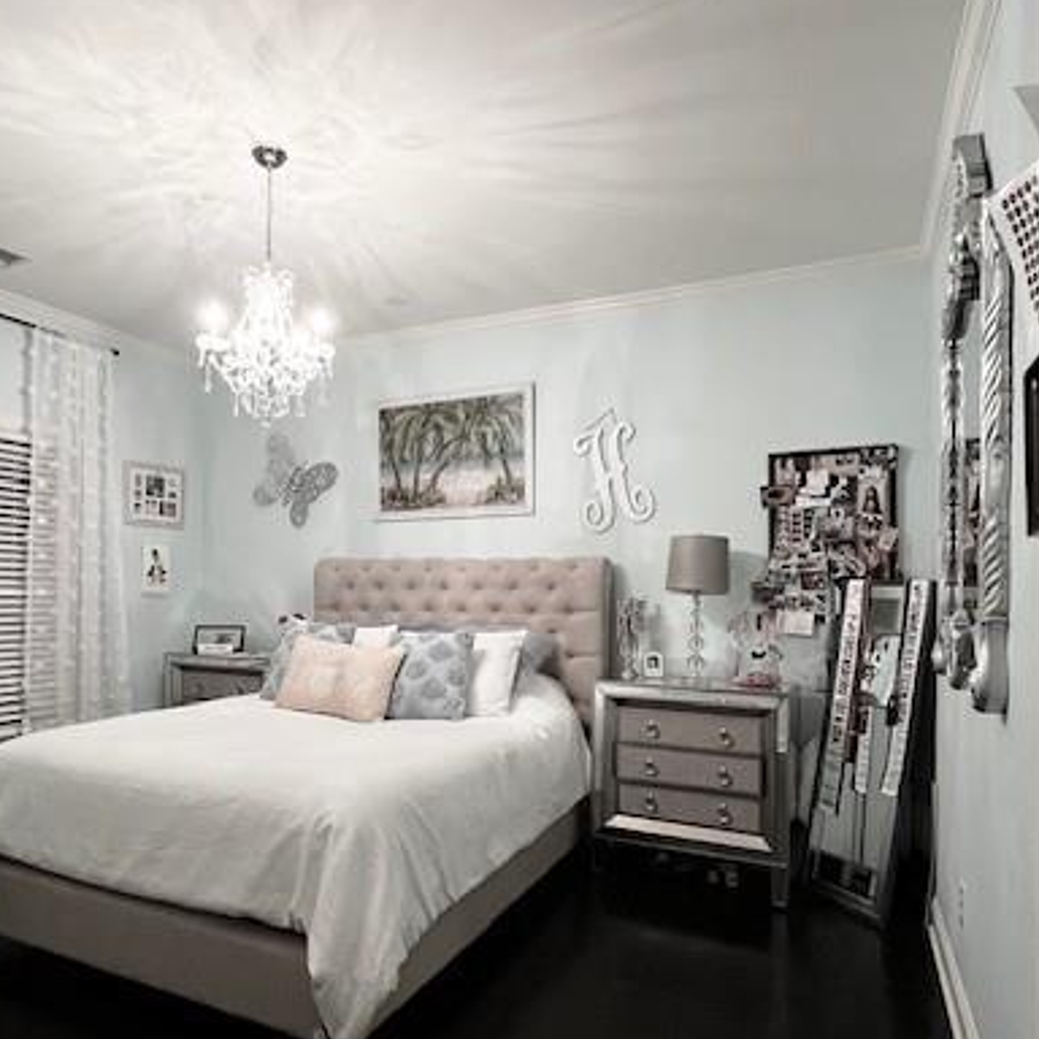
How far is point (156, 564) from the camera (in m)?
4.902
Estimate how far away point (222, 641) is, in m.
4.893
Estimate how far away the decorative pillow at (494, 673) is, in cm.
360.0
